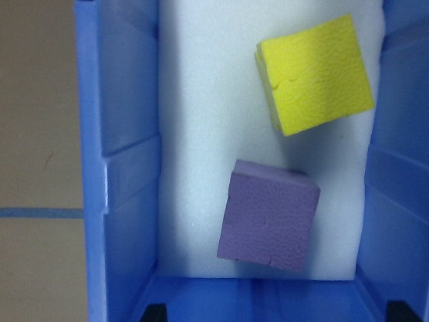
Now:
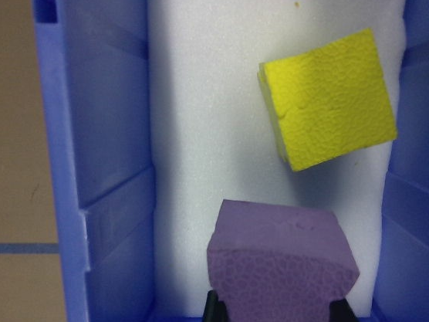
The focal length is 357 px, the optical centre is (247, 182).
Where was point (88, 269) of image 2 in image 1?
[106, 212]
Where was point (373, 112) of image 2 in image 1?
[354, 85]
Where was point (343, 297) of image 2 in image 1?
on the gripper
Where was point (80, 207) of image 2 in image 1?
[103, 155]
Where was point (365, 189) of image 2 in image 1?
[349, 161]
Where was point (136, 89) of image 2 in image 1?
[148, 64]
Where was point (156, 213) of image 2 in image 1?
[161, 179]
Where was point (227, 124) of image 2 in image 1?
[227, 99]
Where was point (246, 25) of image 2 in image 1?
[246, 10]
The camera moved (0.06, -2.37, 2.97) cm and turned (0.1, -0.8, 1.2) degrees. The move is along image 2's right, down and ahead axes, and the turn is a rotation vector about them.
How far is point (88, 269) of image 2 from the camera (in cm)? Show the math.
Match in image 1: (106, 212)
Lens distortion: small
With the camera's turn undone = (106, 212) rotated by (-0.1, 0.8, -1.2) degrees = (112, 215)
Disparity in y = 215 - 269 = -54 px
Pixels from centre = 215 - 182 = 33 px
Depth = (focal length * move down - pixels from centre * move ahead) / disparity = (357 * (-2.37) - 33 * 2.97) / (-54) = (-846.09 - 98.01) / (-54) = -944.1 / (-54) = 17.5 cm
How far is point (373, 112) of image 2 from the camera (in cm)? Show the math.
Match in image 1: (354, 85)
Lens distortion: small
With the camera's turn undone = (354, 85) rotated by (-0.1, 0.8, -1.2) degrees = (357, 83)
Disparity in y = 83 - 112 = -29 px
Pixels from centre = 83 - 182 = -99 px
Depth = (focal length * move down - pixels from centre * move ahead) / disparity = (357 * (-2.37) - (-99) * 2.97) / (-29) = (-846.09 - (-294.03)) / (-29) = -552.06 / (-29) = 19.0 cm
